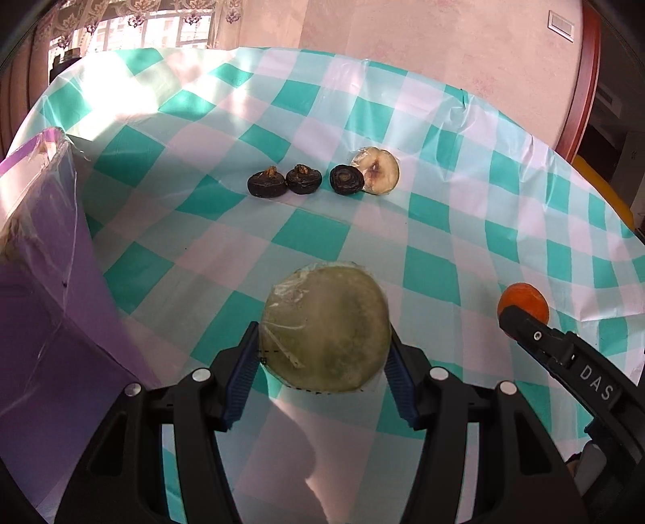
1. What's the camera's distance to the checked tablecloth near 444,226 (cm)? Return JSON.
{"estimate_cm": 27.0}
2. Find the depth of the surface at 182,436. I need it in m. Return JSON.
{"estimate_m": 0.045}
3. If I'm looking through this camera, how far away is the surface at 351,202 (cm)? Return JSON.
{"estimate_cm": 26.8}
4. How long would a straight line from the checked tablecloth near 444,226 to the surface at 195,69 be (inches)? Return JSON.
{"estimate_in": 15.4}
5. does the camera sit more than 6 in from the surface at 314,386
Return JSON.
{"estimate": false}
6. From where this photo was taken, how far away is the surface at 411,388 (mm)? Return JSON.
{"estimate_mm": 70}
